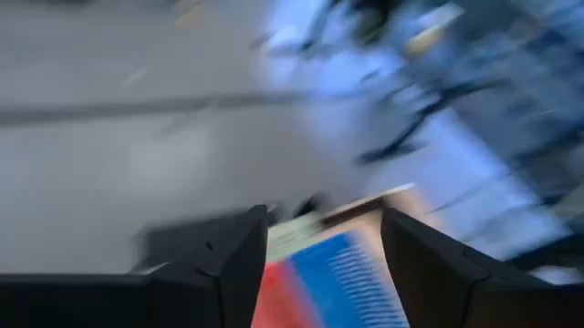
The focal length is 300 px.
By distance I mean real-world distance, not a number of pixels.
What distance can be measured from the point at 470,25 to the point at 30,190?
8.961 feet

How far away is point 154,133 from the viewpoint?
1.432m

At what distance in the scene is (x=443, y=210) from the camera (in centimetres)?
181.1

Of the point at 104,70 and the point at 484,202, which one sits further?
the point at 484,202

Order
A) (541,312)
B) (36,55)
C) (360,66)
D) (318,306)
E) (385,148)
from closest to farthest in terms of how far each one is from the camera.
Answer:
(541,312)
(318,306)
(36,55)
(385,148)
(360,66)

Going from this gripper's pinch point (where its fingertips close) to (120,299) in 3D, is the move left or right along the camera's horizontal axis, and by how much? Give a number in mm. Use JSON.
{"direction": "left", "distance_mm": 32}

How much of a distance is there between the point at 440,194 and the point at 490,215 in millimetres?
395

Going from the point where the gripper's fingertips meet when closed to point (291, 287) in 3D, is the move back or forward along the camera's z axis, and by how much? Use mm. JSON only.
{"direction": "forward", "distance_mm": 257}

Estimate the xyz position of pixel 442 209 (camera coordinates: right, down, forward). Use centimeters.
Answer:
(91.5, 26.1, 182.4)

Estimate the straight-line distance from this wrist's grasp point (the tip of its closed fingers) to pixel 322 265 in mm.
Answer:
316

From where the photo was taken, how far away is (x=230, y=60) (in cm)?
205.5

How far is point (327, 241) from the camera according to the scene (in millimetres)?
411

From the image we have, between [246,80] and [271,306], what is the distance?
5.939 feet

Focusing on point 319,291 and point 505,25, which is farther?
point 505,25

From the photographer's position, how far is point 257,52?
7.407ft

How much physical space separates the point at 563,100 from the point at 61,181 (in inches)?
112.29

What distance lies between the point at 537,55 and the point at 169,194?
243.5 cm

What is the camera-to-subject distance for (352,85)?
2416 mm

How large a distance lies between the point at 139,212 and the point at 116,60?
100.6cm

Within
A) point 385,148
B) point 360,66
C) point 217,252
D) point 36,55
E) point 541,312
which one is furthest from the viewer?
point 360,66

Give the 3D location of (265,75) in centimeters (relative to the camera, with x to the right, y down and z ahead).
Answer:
(-20.3, -65.3, 209.4)

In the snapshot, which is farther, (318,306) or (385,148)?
(385,148)

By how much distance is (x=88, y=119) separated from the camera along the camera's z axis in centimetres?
135.2

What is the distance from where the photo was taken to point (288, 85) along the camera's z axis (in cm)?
211.3

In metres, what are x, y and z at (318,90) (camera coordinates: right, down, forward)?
(0.181, -0.571, 2.205)

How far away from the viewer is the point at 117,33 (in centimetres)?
179.7

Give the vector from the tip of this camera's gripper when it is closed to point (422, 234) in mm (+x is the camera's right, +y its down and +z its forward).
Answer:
(25, 0, -29)
